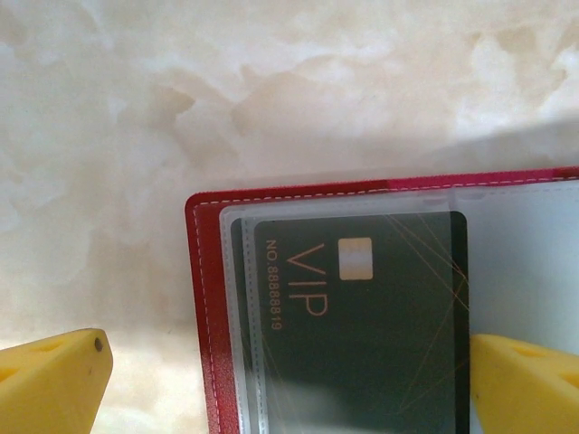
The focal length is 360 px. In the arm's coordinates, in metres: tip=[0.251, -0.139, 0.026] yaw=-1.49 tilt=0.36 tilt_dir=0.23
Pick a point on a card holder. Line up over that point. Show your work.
Card holder: at (342, 294)
Spot straight below the gripper: (287, 341)
Error right in the image ≈ 0.015 m
Error up in the image ≈ 0.015 m
Image right, in the arm's axes = (cos(yaw), sin(yaw)) = (cos(-1.49), sin(-1.49)) = (0.081, -0.997)
Image up, in the arm's axes = (-sin(yaw), cos(yaw)) = (0.997, 0.081)
Move = error right · image right + error up · image up = 0.015 · (0.081, -0.997) + 0.015 · (0.997, 0.081) = (0.016, -0.014) m
Goal = tip + move = (0.251, -0.139) + (0.016, -0.014) = (0.267, -0.153) m
Length of the move = √(0.016² + (-0.014)²) = 0.021 m
Lined up before moving (within 0.02 m)? 0.021 ≥ 0.02, so no
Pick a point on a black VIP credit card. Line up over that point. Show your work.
Black VIP credit card: at (360, 325)
Spot straight below the gripper: (287, 341)
Error right in the image ≈ 0.021 m
Error up in the image ≈ 0.006 m
Image right, in the arm's axes = (cos(yaw), sin(yaw)) = (cos(-1.49), sin(-1.49)) = (0.081, -0.997)
Image up, in the arm's axes = (-sin(yaw), cos(yaw)) = (0.997, 0.081)
Move = error right · image right + error up · image up = 0.021 · (0.081, -0.997) + 0.006 · (0.997, 0.081) = (0.008, -0.020) m
Goal = tip + move = (0.251, -0.139) + (0.008, -0.020) = (0.259, -0.159) m
Length of the move = √(0.008² + (-0.020)²) = 0.022 m
Lined up before moving (within 0.02 m)? 0.022 ≥ 0.02, so no
